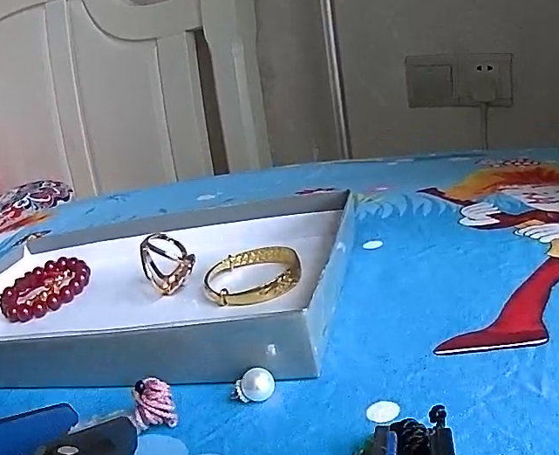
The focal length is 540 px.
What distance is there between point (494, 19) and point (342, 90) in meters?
0.270

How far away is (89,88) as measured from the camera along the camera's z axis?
110.9 cm

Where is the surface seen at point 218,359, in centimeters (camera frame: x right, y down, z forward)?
(-2.7, 5.5, 22.6)

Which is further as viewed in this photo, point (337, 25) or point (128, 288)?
point (337, 25)

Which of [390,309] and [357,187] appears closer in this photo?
[390,309]

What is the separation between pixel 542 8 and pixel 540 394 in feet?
2.486

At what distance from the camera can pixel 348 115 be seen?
0.930 meters

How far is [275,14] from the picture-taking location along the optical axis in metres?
0.931

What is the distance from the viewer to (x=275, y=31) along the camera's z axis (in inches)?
37.07

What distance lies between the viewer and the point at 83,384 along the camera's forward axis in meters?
0.252

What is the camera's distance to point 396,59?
86.4 centimetres

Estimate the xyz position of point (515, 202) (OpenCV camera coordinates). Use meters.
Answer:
(0.180, -0.023, 0.387)

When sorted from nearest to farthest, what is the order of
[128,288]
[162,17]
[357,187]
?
[128,288] < [357,187] < [162,17]

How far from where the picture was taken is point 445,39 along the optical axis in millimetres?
820

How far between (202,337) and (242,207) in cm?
17.5

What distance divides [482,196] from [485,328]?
0.686 ft

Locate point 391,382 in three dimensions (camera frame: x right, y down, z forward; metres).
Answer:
(0.045, 0.062, 0.208)

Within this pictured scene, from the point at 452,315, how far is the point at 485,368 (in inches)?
1.88

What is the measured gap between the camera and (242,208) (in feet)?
1.271

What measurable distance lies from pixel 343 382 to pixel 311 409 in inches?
0.79

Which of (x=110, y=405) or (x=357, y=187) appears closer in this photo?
(x=110, y=405)

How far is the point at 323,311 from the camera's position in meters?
0.243

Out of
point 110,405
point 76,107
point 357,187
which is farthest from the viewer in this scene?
point 76,107
